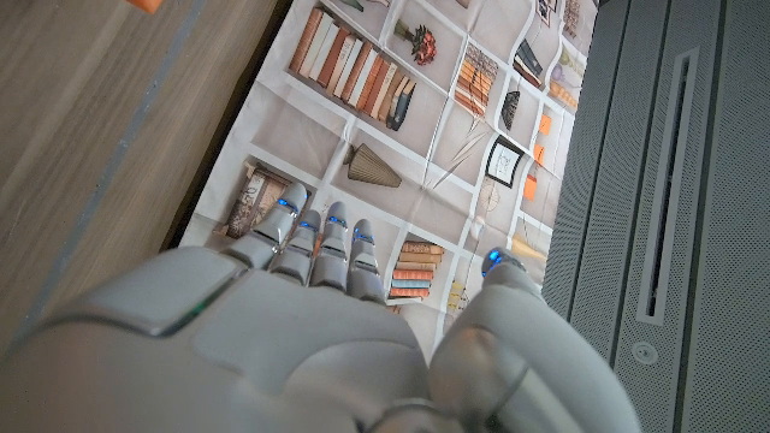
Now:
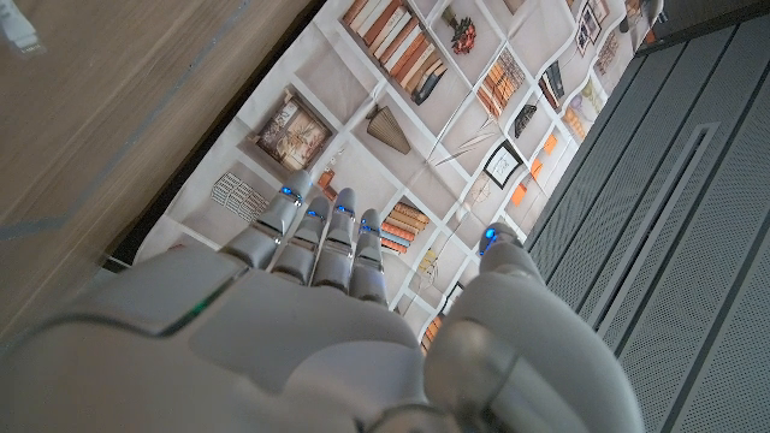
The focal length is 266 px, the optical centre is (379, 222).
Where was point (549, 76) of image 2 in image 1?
[521, 56]
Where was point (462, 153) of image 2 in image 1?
[458, 164]
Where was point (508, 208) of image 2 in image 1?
[524, 206]
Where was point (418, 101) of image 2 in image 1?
[395, 127]
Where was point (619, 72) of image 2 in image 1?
[588, 30]
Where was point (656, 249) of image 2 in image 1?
[685, 193]
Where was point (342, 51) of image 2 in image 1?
[297, 101]
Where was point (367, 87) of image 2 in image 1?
[336, 130]
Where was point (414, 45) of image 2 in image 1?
[374, 70]
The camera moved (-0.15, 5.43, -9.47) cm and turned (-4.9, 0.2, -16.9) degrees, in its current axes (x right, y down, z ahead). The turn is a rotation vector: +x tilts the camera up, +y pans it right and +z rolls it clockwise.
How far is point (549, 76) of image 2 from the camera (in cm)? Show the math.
Match in image 1: (521, 56)
Lens distortion: small, but non-square pixels can throw off triangulation
Estimated depth: about 82.0 cm
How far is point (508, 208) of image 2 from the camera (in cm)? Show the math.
Match in image 1: (524, 206)
Lens distortion: small
Without the rotation = (524, 206) rotated by (4.9, -0.2, 16.9) degrees = (525, 226)
Shift in y = 226 - 208 = 18 px
Pixels from centre = 226 - 222 = 4 px
Depth = (focal length * move down - pixels from centre * move ahead) / shift = (266 * 5.43 - 4 * (-9.47)) / 18 = (1444.38 - (-37.88)) / 18 = 1482.26 / 18 = 82.3 cm
